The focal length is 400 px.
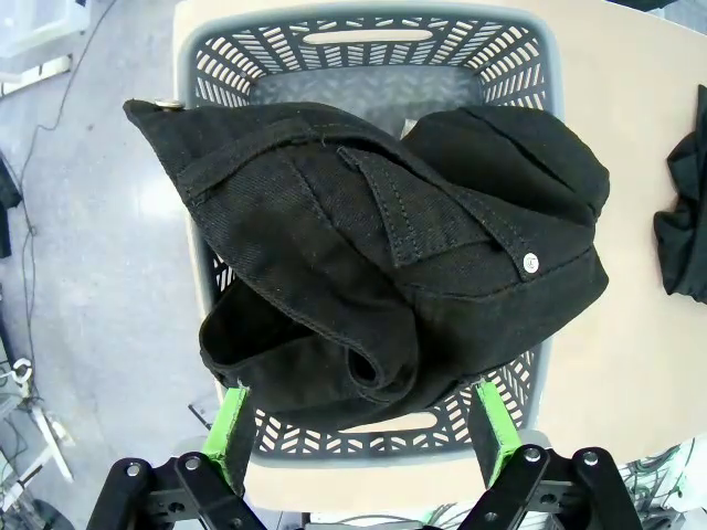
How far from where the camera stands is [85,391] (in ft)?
4.689

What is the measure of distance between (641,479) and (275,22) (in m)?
1.040

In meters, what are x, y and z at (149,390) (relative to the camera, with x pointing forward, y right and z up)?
(1.407, -0.810, -0.492)

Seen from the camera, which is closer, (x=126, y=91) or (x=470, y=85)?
(x=470, y=85)

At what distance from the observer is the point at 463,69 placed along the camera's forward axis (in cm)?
30.5

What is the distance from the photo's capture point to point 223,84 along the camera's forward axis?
25.2 centimetres

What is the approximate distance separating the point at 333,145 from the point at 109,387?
1712mm

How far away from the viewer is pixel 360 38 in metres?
0.235

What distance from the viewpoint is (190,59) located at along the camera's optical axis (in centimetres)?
19.7

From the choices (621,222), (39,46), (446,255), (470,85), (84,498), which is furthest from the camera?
(84,498)

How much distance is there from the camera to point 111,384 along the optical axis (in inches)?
55.44

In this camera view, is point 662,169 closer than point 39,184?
Yes

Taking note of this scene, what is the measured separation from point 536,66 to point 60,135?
1.538m

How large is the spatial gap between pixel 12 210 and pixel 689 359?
2.063m

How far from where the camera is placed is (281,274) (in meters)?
0.140

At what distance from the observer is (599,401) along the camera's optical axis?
0.409 meters

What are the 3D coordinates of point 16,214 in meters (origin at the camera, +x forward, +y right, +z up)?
(1.213, -1.379, 0.215)

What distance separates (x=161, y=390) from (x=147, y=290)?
41.9cm

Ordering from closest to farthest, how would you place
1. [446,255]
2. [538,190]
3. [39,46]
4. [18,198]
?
[446,255], [538,190], [39,46], [18,198]

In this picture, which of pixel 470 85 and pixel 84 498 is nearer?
pixel 470 85

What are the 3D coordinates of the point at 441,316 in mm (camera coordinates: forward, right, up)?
(148, 34, -19)

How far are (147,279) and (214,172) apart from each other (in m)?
1.323

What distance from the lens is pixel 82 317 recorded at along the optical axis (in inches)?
52.22
